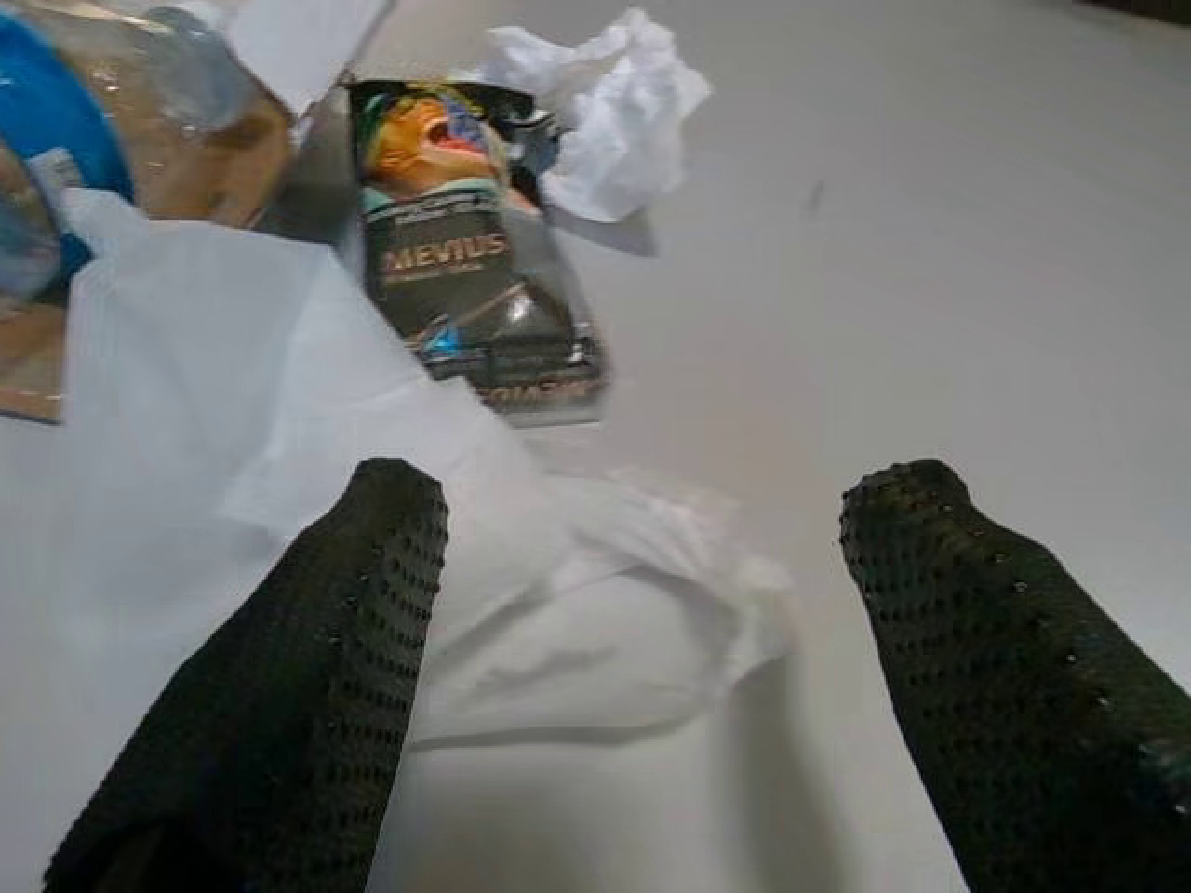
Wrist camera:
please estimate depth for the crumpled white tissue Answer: Around 23.1 cm.
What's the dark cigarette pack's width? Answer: Around 4.8 cm.
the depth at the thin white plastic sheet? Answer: Around 12.4 cm.
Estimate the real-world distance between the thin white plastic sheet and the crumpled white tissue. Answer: Around 15.4 cm.
